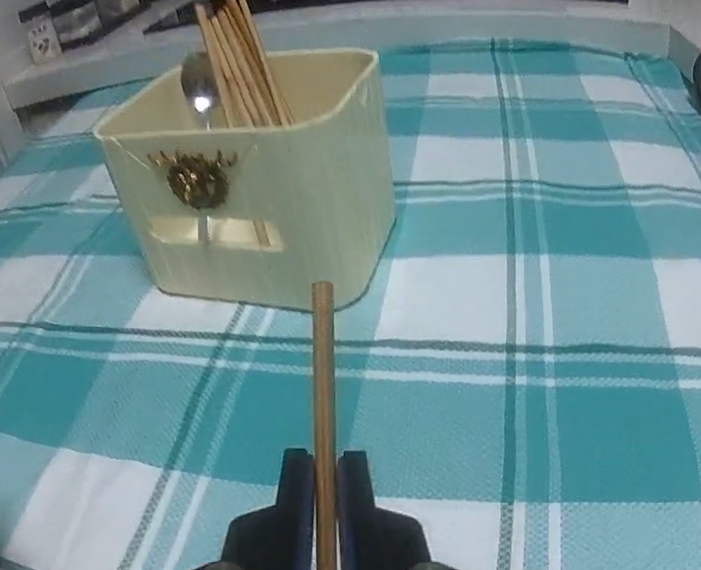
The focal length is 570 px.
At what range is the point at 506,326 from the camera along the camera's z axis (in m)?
0.321

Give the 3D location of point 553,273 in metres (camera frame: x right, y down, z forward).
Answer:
(0.131, -0.009, 0.347)

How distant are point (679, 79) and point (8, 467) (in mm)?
775

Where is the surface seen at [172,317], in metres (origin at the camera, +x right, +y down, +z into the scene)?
(-0.120, 0.021, 0.366)

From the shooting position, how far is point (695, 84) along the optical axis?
516mm

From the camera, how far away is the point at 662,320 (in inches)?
11.98

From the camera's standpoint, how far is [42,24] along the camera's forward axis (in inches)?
31.24

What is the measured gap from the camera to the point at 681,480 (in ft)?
0.745

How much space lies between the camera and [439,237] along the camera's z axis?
0.392m

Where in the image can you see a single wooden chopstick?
(324, 379)

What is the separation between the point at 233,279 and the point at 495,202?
20.2 centimetres

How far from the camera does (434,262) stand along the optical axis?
1.218ft

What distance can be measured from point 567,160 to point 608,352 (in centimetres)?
21.9

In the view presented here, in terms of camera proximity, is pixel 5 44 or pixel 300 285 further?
pixel 5 44

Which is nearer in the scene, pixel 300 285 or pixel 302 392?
pixel 302 392

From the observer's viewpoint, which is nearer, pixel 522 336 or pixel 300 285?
pixel 522 336

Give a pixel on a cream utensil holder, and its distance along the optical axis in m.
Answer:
[258, 177], 0.293 m

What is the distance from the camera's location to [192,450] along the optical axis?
28.0 cm

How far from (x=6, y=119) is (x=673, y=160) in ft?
3.201
